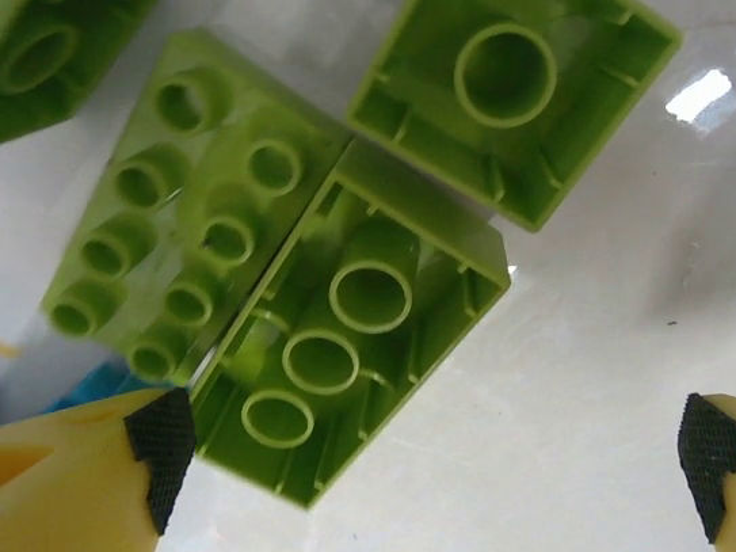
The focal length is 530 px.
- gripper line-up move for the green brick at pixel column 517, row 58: 1.1 centimeters right, 5.9 centimeters up.
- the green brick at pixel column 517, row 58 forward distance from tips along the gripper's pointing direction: 1.4 centimeters.
